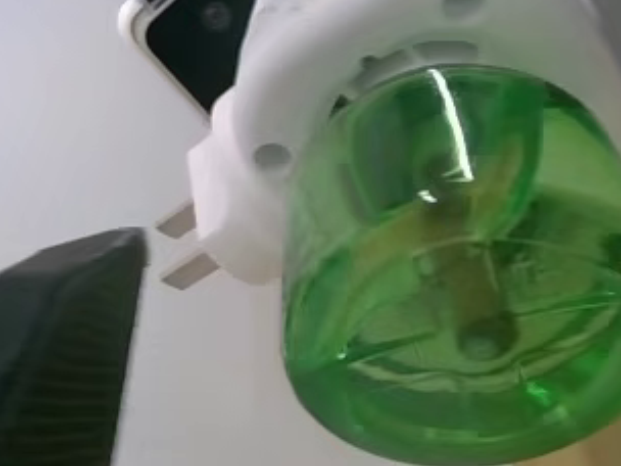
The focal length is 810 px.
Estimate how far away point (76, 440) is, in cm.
7.6
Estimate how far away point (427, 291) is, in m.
0.09
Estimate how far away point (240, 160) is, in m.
0.13
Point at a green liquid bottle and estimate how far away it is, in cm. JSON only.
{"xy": [485, 307], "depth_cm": 9.5}
